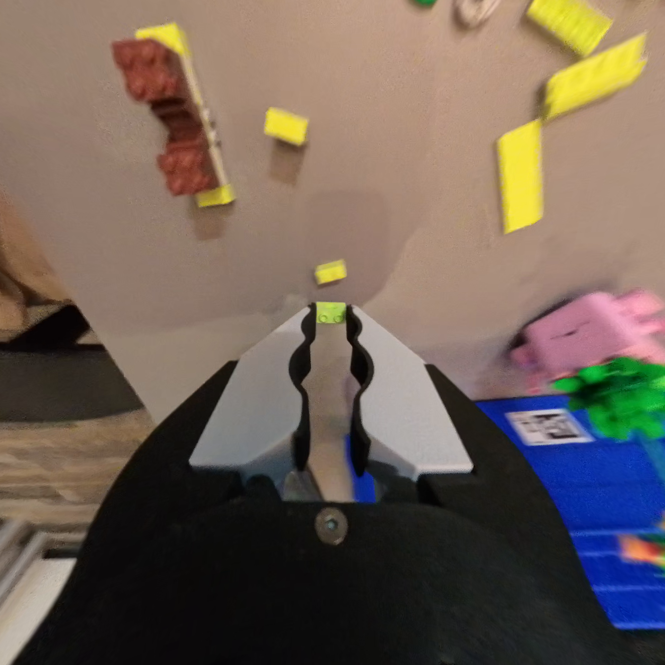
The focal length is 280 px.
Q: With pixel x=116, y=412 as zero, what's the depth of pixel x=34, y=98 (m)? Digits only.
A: -0.152
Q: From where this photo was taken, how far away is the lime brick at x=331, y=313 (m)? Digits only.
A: 0.150
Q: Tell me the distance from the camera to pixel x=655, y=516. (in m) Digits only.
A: 0.145
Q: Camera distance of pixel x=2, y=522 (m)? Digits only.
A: 1.935
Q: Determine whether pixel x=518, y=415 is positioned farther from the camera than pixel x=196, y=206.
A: Yes.
